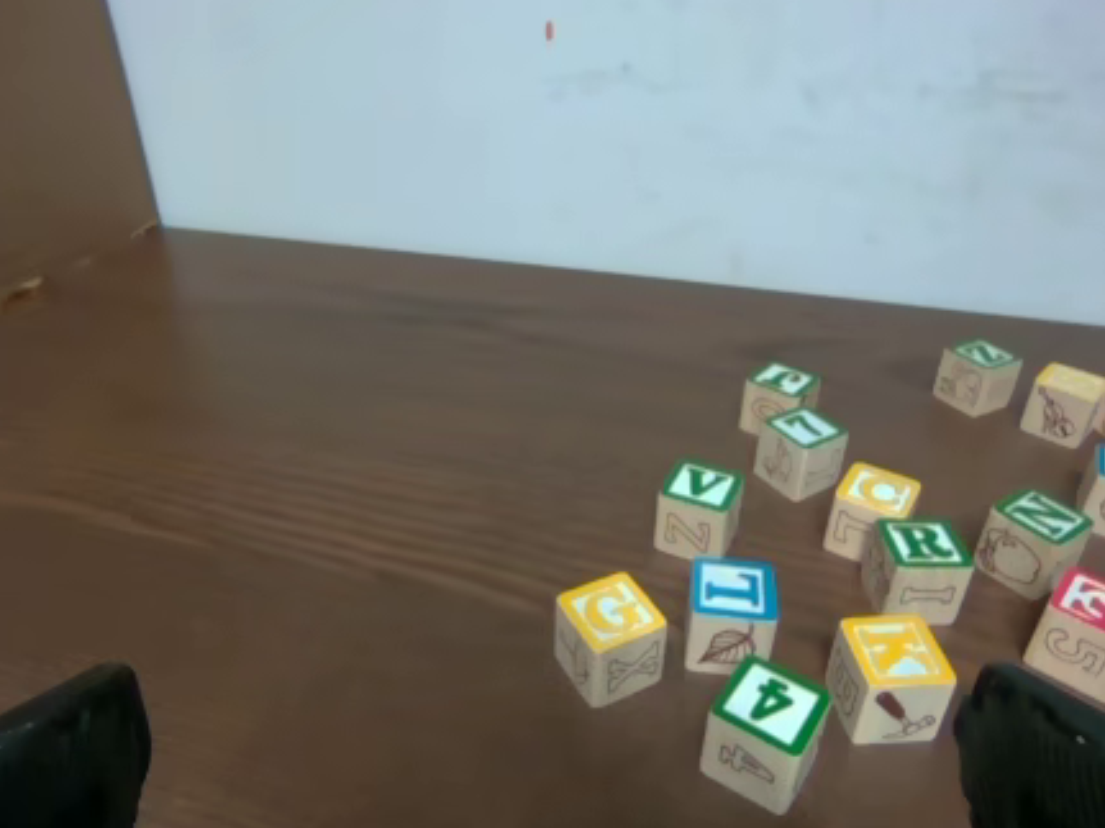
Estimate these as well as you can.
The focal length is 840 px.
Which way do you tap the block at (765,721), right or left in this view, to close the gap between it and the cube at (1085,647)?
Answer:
right
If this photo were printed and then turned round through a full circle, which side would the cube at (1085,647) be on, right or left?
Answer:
right
